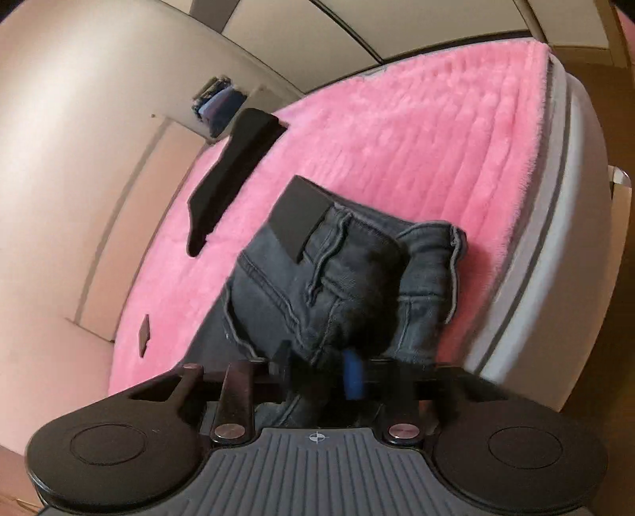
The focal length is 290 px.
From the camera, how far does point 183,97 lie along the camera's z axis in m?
1.47

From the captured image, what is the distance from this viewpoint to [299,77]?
1674mm

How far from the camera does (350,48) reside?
3.908ft

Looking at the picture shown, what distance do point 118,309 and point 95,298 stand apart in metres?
0.18

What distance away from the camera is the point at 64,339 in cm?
130.3

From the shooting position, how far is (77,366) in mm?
1238

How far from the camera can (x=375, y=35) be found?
1.01 m

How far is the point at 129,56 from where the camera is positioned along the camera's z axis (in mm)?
1212

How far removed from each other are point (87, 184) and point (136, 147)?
402 mm

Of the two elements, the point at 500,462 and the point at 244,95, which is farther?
the point at 244,95

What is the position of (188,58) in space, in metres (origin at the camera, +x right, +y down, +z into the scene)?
(-0.747, -1.353, 1.382)

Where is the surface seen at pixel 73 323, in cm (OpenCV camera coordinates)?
(-156.4, 34.5, 149.0)

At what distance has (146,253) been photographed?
5.504ft

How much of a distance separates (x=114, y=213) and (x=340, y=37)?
5.418 ft

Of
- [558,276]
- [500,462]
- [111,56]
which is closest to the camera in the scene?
[500,462]

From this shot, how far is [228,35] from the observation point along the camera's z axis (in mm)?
1398

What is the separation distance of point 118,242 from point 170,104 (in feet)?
3.03

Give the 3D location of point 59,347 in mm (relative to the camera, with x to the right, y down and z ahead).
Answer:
(-1454, 444, 1223)

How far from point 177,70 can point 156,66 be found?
149 mm

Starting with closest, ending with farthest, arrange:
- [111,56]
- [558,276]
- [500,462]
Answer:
[500,462], [558,276], [111,56]

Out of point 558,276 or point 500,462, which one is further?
point 558,276

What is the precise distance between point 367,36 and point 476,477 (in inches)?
61.21
